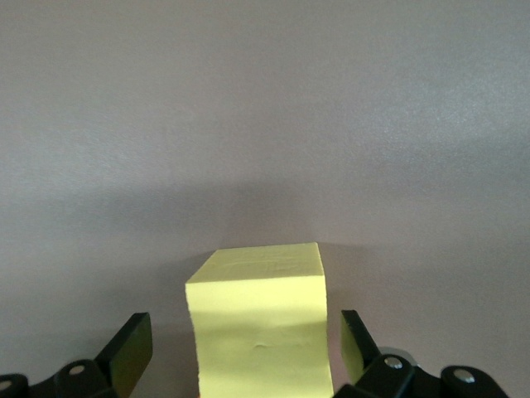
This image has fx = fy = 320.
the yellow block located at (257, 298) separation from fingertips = 3 centimeters
